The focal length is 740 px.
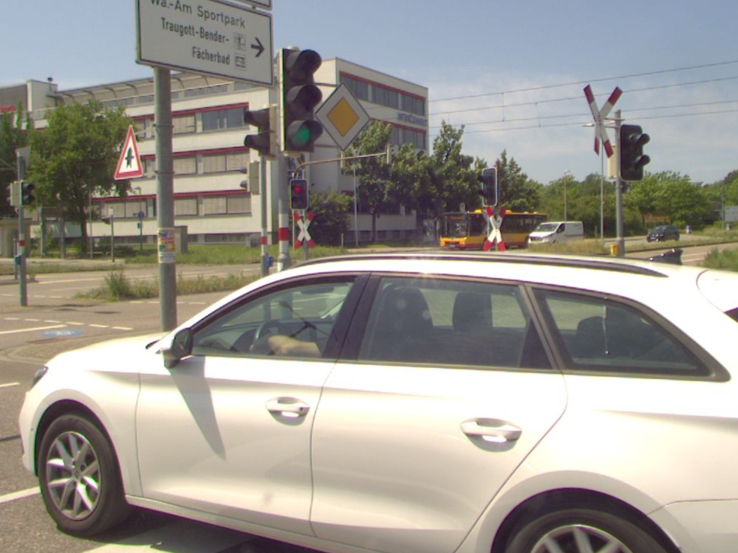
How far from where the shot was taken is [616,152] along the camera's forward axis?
13516mm

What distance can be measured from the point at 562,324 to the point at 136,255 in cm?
4854

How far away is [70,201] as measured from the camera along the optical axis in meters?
49.5

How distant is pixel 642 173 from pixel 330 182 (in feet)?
159

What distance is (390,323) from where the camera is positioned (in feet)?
10.3

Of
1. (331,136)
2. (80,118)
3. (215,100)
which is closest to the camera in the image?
(331,136)

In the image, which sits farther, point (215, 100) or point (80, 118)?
point (215, 100)

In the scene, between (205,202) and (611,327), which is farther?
(205,202)

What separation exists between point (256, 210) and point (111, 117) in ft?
39.8

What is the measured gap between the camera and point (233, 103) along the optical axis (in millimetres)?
56401

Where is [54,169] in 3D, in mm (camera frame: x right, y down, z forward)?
(-20427, -6686, 47829)

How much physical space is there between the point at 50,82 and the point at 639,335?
7725 centimetres

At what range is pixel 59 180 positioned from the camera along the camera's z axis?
4787 cm

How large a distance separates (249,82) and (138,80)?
60.7m

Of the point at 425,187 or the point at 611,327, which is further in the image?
the point at 425,187

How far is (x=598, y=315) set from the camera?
2.72 metres

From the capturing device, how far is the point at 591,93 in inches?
509

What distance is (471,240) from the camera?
53735mm

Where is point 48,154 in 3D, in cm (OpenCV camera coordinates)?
(-2079, -764, 4773)

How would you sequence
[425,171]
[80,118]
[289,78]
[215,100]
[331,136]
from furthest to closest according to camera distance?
[425,171], [215,100], [80,118], [331,136], [289,78]

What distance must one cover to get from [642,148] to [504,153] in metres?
60.7

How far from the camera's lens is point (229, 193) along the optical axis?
57197 mm

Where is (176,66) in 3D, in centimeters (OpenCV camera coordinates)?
(-252, -265, 955)
